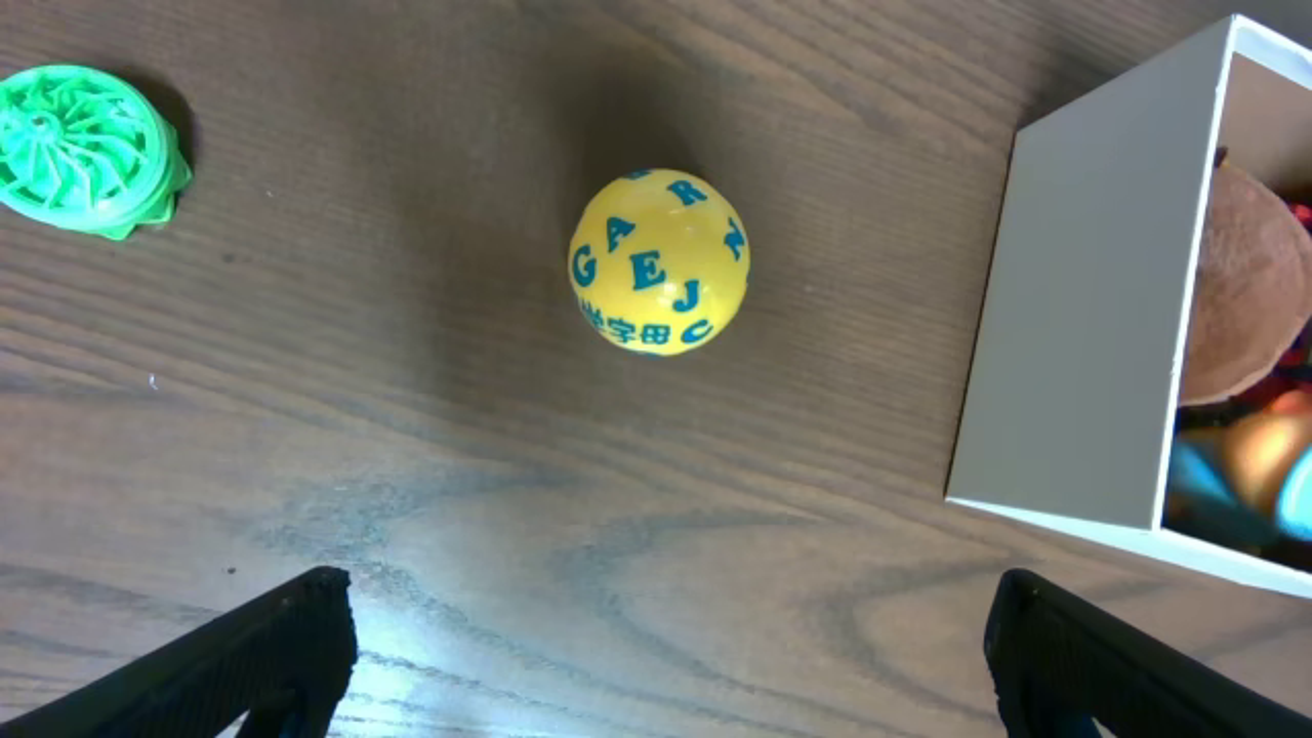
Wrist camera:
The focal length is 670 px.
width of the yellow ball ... 61 mm
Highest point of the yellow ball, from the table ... 65 mm
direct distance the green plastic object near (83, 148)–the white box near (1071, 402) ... 350 mm
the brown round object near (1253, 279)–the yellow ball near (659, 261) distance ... 231 mm
